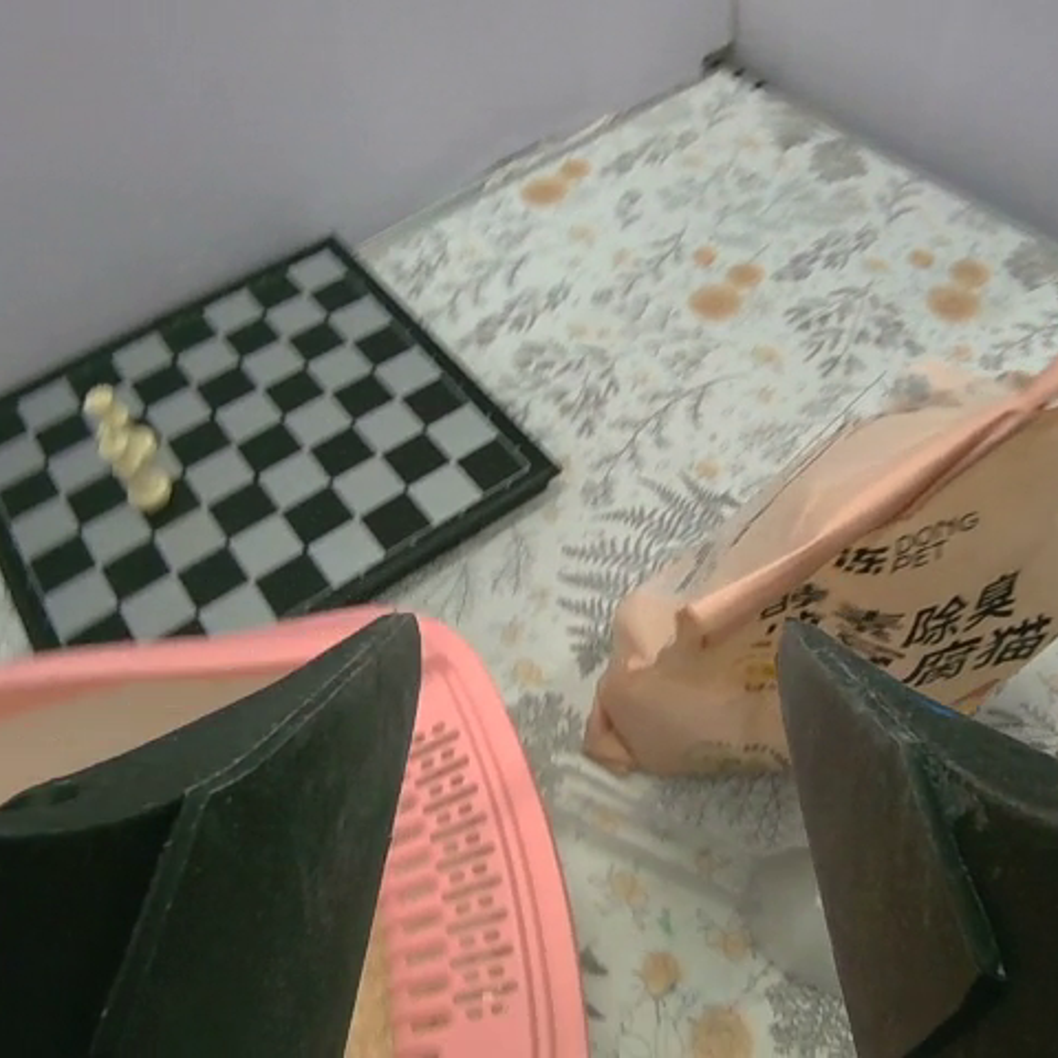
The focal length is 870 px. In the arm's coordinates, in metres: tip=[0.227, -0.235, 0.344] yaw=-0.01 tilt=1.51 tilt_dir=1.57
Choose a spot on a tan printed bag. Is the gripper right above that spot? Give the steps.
Tan printed bag: pixel (944, 530)
Spot straight below the gripper: (607, 973)
Offset right in the image ≈ 0.106 m
Offset up in the image ≈ 0.089 m
Image right, in the arm's axes = (cos(yaw), sin(yaw)) = (cos(-0.01), sin(-0.01)) = (1.000, -0.010)
Image up, in the arm's axes = (-sin(yaw), cos(yaw)) = (0.010, 1.000)
Move = offset right × image right + offset up × image up = 0.106 × (1.000, -0.010) + 0.089 × (0.010, 1.000) = (0.107, 0.088) m
Target = tip + move = (0.227, -0.235) + (0.107, 0.088) = (0.334, -0.147) m
Length of the move = √(0.107² + 0.088²) = 0.139 m
Lined up (within 0.02 m)? 0.139 ≥ 0.02, so no
